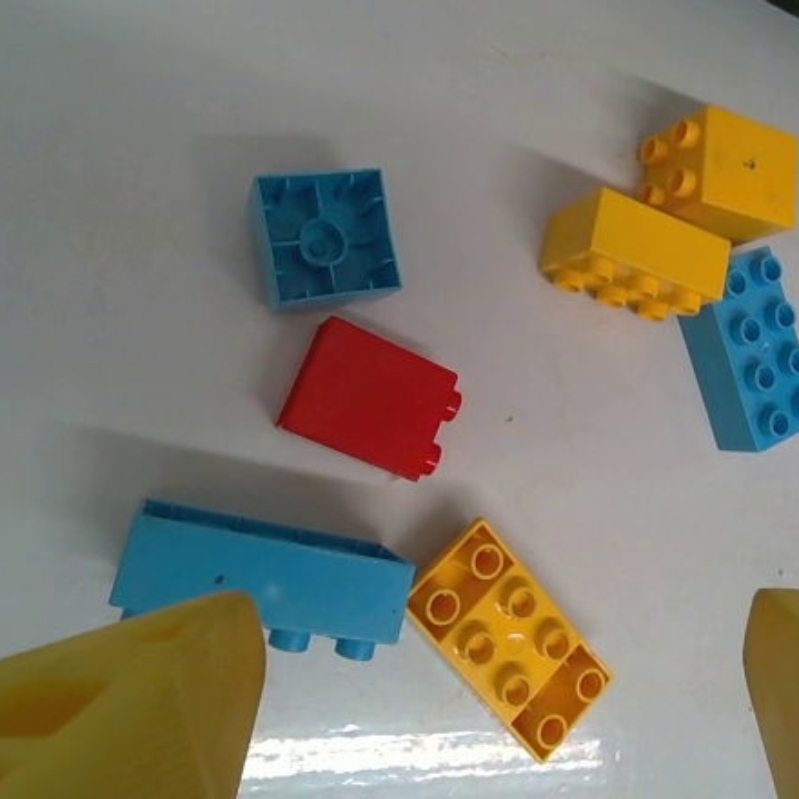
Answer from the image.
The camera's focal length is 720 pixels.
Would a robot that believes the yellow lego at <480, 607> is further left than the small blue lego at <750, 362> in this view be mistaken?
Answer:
No
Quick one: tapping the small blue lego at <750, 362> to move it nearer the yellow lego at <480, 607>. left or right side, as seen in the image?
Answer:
Right
